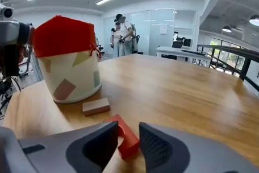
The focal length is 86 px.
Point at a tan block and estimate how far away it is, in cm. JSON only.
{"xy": [96, 105], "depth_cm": 18.0}
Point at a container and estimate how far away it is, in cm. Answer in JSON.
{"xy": [69, 70], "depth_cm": 17.0}
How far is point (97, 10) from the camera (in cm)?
399.3
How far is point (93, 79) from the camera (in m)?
0.231
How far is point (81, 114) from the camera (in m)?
0.172
